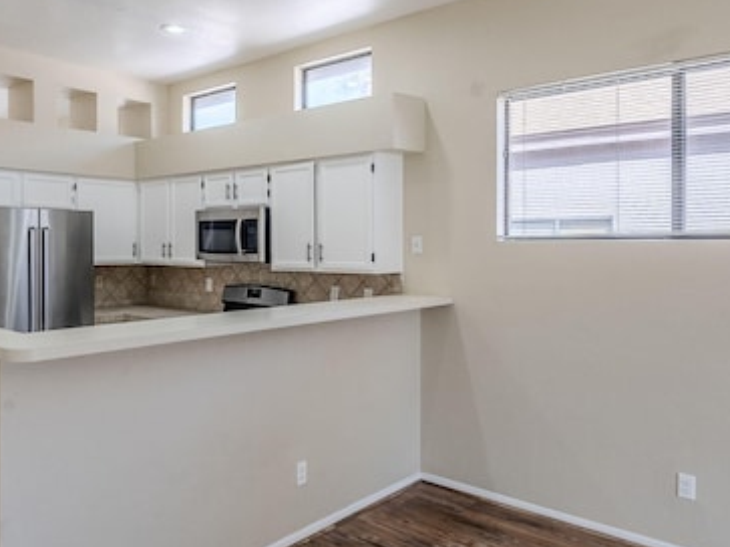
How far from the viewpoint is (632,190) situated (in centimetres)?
344

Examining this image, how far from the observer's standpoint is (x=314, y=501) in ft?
11.0

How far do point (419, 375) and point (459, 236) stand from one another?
3.05 feet

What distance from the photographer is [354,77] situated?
4.57 meters

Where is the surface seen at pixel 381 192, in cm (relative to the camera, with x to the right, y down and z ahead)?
(9, -52, 400)

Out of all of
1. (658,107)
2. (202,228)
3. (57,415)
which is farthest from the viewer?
(202,228)

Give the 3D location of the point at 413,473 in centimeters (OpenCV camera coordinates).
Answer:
(29, 127, 415)

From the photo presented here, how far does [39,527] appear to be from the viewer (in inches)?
84.1

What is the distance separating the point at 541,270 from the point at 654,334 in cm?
64

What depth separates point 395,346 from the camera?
3.92 m

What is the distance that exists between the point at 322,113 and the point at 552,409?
227 centimetres

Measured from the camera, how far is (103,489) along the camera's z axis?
2338 mm

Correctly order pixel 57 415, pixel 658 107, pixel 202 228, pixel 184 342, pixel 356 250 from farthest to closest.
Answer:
pixel 202 228 > pixel 356 250 > pixel 658 107 > pixel 184 342 > pixel 57 415

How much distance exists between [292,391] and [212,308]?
2453mm

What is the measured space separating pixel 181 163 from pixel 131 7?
1493 mm

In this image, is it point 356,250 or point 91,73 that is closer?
point 356,250

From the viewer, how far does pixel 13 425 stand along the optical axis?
80.0 inches

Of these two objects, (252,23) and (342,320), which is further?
(252,23)

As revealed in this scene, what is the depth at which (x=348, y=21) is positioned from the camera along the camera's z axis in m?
4.19

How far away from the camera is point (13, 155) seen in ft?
14.9

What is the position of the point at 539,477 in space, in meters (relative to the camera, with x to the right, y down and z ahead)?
(0.96, 1.14, 3.75)

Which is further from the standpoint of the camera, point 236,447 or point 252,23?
point 252,23

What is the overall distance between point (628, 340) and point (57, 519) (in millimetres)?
2788
